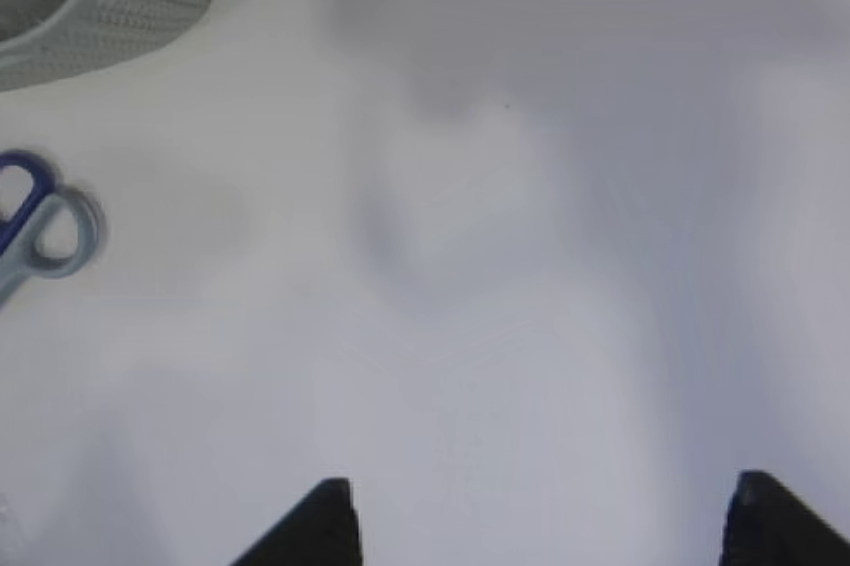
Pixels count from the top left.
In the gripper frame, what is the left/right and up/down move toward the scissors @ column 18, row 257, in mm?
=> Shift 196 mm left and 41 mm down.
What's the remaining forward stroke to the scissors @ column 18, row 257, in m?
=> Something like 0.215 m.
